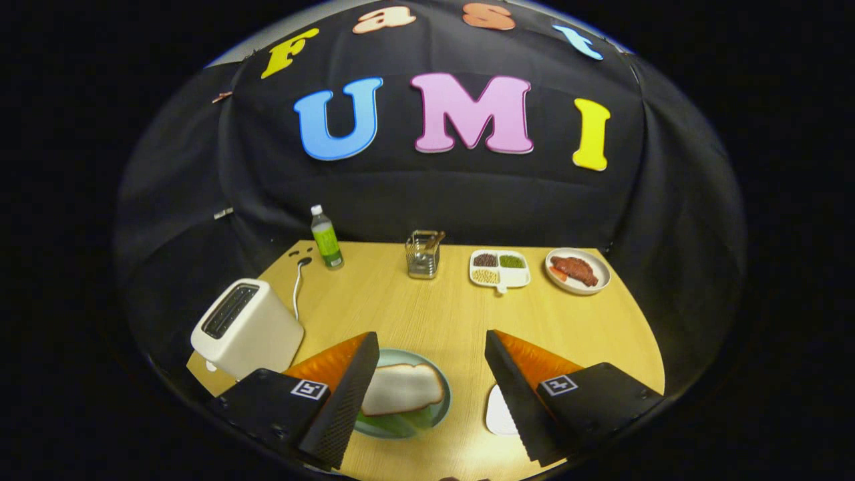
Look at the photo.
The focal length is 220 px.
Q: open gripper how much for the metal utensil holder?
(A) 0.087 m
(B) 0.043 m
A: (A) 0.087 m
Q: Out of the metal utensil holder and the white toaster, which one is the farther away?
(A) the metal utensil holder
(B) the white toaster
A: (A) the metal utensil holder
